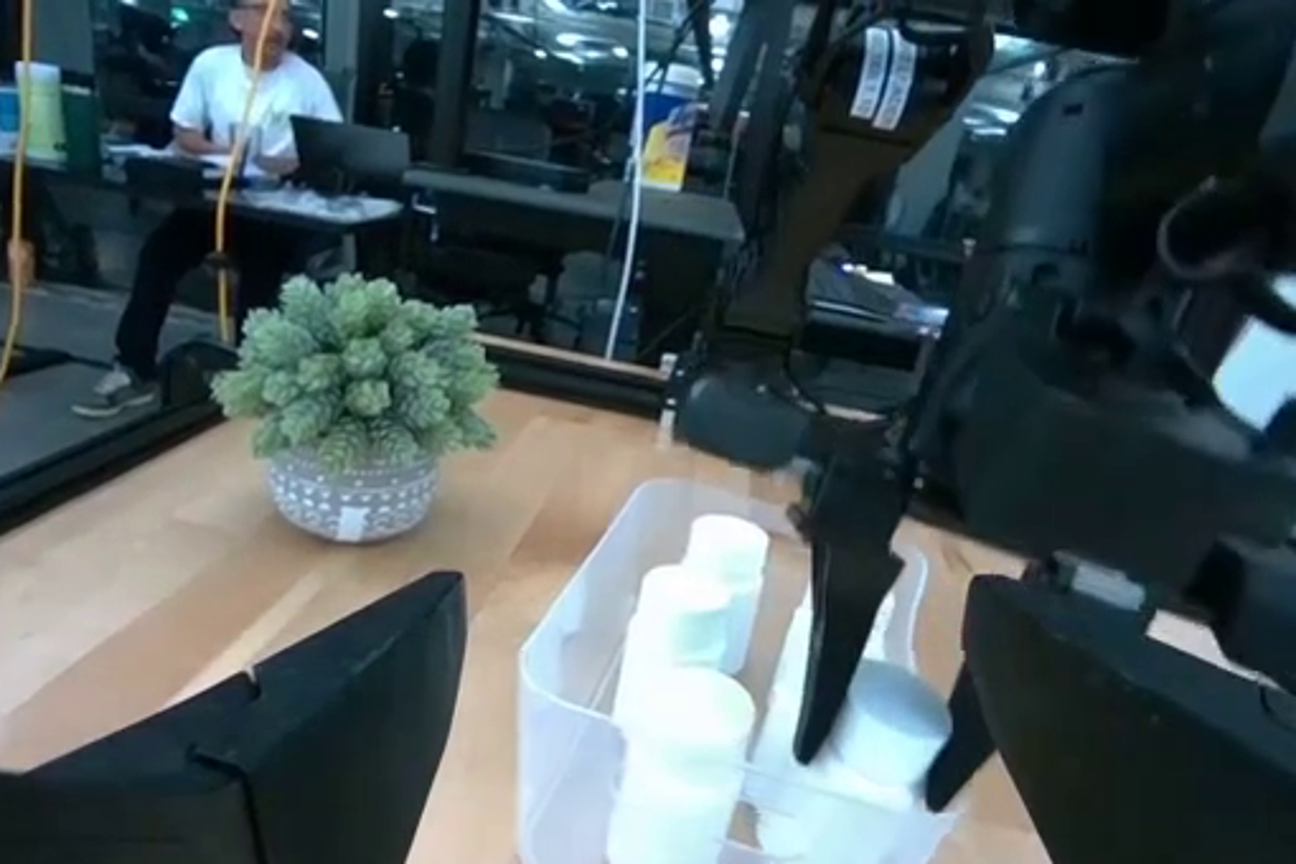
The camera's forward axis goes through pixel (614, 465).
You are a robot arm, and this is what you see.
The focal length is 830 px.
I need the 3D location of the green plant in the camera's coordinate frame (x right, y forward, z up). What is it in mm? [-127, 412, 42]
Measured from the camera, what are the coordinates of the white bottle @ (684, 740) along x right, y forward, z up? Please use mm. [21, 243, -82]
